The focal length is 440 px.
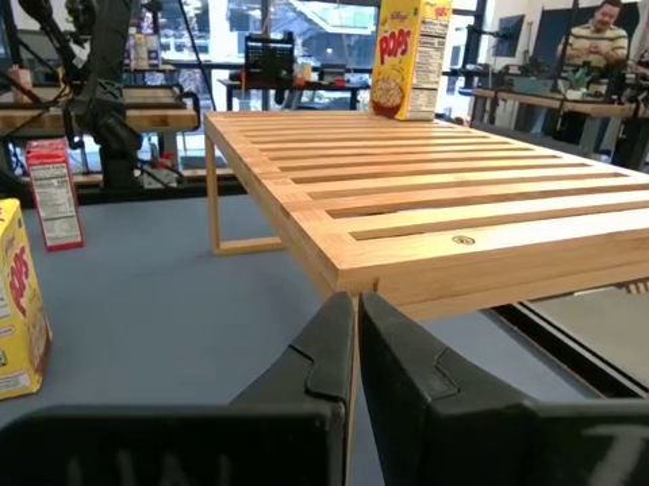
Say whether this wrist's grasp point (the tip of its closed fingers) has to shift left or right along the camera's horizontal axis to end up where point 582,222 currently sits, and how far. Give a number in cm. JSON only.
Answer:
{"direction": "right", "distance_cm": 10.0}

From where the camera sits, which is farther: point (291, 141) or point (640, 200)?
point (291, 141)

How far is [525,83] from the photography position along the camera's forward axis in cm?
267.7

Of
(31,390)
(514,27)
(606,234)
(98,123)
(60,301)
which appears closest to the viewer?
(606,234)

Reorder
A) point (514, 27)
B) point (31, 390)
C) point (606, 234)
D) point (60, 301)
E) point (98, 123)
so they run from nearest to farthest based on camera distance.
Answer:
point (606, 234) < point (31, 390) < point (60, 301) < point (98, 123) < point (514, 27)

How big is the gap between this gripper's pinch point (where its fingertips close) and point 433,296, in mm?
53

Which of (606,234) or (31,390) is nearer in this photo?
(606,234)

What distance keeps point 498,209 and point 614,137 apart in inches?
124.56

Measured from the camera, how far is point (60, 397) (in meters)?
0.303

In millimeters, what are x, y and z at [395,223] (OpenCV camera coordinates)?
(28, -8, 173)

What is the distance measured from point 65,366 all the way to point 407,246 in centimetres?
31.0

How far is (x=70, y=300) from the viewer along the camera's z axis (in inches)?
16.96

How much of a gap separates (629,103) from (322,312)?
2.917m

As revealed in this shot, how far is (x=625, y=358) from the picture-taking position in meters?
0.376

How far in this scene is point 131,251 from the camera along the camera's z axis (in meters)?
0.541

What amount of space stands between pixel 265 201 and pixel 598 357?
327 millimetres

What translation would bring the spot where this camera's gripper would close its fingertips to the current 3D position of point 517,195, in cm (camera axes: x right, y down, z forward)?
(8.7, -4.2, 10.9)

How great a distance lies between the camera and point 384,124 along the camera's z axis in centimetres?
43.6

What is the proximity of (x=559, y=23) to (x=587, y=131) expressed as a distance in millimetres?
1044

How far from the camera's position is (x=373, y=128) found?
0.395 m

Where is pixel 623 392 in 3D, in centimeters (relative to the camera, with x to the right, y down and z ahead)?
(23.0, 11.5, 33.6)

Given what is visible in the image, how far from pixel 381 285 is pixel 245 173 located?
134mm

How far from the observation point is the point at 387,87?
1.538 feet

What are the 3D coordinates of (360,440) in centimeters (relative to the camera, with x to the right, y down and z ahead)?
(2.2, 12.4, 27.5)

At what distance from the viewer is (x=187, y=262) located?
0.519 meters

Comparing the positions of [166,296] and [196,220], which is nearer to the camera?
[166,296]

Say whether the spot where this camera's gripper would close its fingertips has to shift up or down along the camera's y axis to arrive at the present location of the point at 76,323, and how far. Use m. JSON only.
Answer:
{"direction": "down", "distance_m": 0.055}
